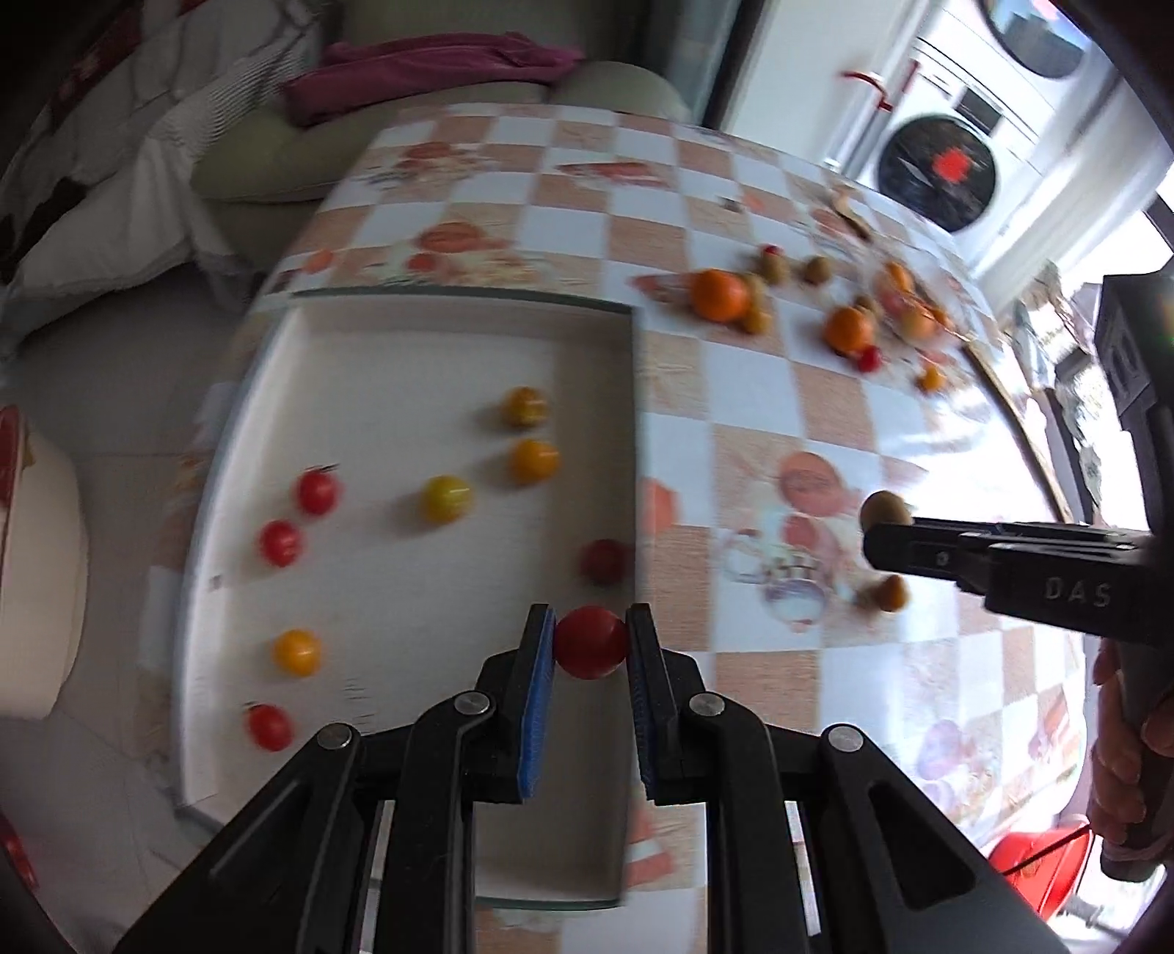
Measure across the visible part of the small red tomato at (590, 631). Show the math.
Real size ≈ 2.0 cm
Edges: (590, 606), (590, 679)
Size in pixels = 679 − 606 = 73 px
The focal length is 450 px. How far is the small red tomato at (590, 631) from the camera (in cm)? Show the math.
Depth = focal length × real size / size in pixels = 450 × 2.0 / 73 = 12.3 cm
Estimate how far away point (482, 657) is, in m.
0.186
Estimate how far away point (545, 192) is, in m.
0.316
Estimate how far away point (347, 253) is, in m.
0.267
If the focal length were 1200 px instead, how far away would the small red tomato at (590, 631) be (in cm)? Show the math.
Depth = focal length × real size / size in pixels = 1200 × 2.0 / 73 = 32.9 cm
